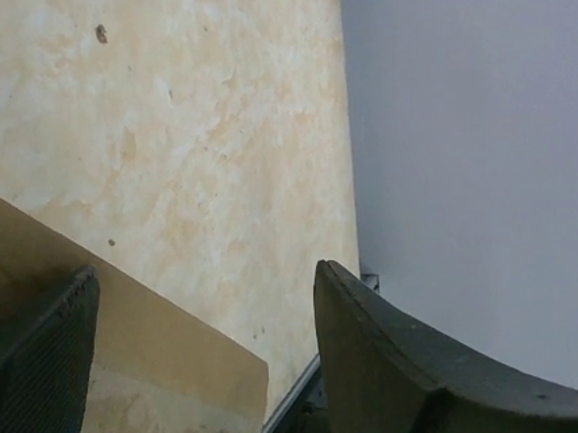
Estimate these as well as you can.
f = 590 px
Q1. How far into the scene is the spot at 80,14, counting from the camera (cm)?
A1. 29.9

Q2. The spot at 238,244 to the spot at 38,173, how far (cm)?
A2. 21.7

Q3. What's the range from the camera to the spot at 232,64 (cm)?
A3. 45.8

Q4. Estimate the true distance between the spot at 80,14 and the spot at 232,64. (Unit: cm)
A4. 17.2

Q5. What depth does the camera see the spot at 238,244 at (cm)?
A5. 47.2

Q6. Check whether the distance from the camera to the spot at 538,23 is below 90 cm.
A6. yes

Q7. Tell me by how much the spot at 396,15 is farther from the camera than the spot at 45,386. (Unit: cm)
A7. 62.4

